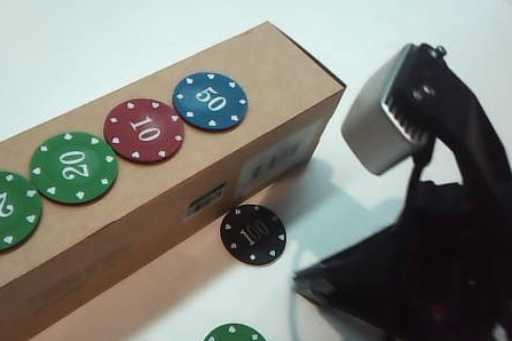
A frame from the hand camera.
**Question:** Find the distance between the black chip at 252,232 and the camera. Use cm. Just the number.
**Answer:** 30.4

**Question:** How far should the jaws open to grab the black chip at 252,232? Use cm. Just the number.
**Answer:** 3.8

